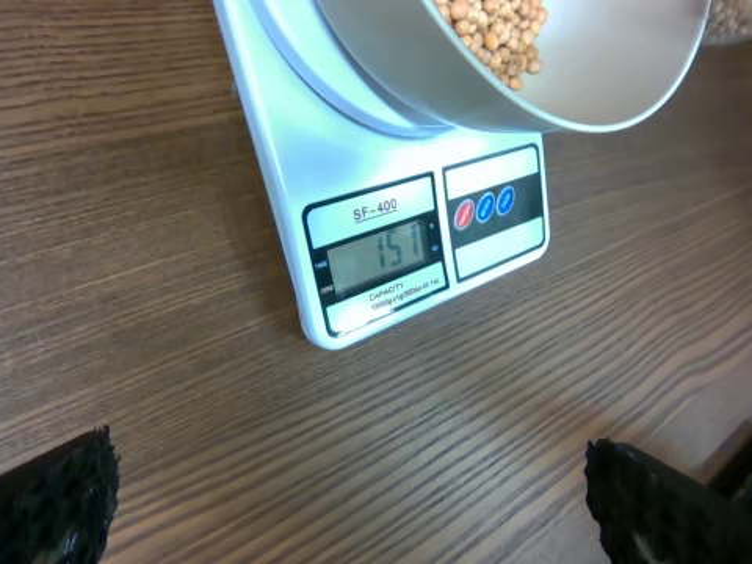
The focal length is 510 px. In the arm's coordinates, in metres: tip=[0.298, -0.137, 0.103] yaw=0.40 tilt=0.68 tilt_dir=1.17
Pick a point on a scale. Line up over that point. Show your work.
Scale: pixel (411, 198)
Going straight down, the gripper lands at: (210, 368)
Offset right in the image: about 0.080 m
Offset up in the image: about 0.071 m
Image right, in the arm's axes = (cos(yaw), sin(yaw)) = (cos(0.40), sin(0.40)) = (0.921, 0.389)
Image up, in the arm's axes = (-sin(yaw), cos(yaw)) = (-0.389, 0.921)
Move = offset right * image right + offset up * image up = 0.080 * (0.921, 0.389) + 0.071 * (-0.389, 0.921) = (0.046, 0.097) m
Target = tip + move = (0.298, -0.137) + (0.046, 0.097) = (0.344, -0.040) m
Distance to move = sqrt(0.046^2 + 0.097^2) = 0.107 m
Already lined up (within 0.02 m)? 0.107 >= 0.02, so no
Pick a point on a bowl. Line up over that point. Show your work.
Bowl: pixel (619, 46)
Going straight down, the gripper lands at: (210, 368)
Offset right in the image: about 0.141 m
Offset up in the image: about 0.129 m
Image right, in the arm's axes = (cos(yaw), sin(yaw)) = (cos(0.40), sin(0.40)) = (0.921, 0.389)
Image up, in the arm's axes = (-sin(yaw), cos(yaw)) = (-0.389, 0.921)
Move = offset right * image right + offset up * image up = 0.141 * (0.921, 0.389) + 0.129 * (-0.389, 0.921) = (0.080, 0.174) m
Target = tip + move = (0.298, -0.137) + (0.080, 0.174) = (0.378, 0.037) m
Distance to move = sqrt(0.080^2 + 0.174^2) = 0.192 m
Already lined up (within 0.02 m)? 0.192 >= 0.02, so no
